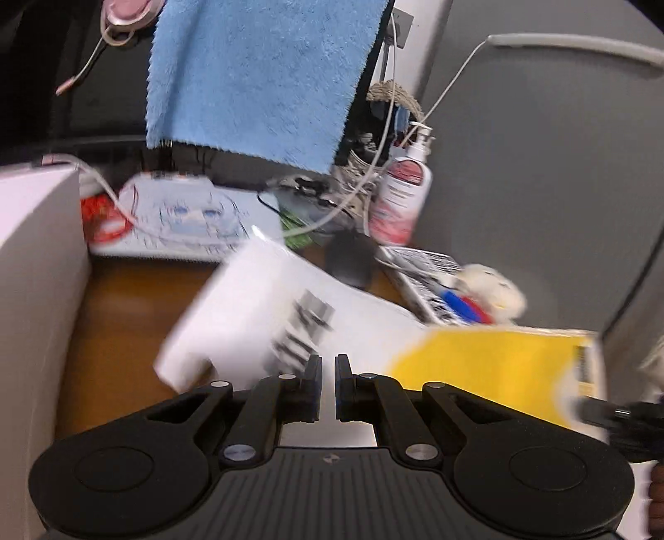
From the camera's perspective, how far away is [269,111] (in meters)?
0.391

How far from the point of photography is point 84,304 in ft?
0.714

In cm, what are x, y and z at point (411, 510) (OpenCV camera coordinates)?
(1.4, 3.9, 4.3)

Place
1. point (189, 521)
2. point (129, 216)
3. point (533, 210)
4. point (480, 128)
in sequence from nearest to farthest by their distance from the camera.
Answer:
1. point (189, 521)
2. point (129, 216)
3. point (533, 210)
4. point (480, 128)

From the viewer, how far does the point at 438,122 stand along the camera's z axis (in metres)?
0.475

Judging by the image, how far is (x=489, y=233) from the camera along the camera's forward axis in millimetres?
409

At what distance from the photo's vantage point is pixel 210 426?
0.070 meters

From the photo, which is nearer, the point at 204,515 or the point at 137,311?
the point at 204,515

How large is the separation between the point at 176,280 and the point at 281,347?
7.22 inches

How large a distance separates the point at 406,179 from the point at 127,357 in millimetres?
410

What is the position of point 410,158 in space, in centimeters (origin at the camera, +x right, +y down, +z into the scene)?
(11.4, -19.3, 41.8)

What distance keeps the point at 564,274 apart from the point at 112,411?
0.465 metres

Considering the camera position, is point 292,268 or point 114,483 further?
point 292,268

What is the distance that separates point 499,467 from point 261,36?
1.579 ft

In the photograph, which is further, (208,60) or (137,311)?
(208,60)

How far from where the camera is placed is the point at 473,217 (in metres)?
0.433

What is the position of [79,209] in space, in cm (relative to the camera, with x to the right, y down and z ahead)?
(-23.4, -7.3, 20.6)

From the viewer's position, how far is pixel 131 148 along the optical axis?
344 millimetres

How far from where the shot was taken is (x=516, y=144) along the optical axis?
34.2 centimetres

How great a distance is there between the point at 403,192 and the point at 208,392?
41.5 centimetres

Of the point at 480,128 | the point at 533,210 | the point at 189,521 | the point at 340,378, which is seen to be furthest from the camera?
the point at 480,128

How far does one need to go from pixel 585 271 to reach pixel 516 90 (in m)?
0.273

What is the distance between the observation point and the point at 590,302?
265mm
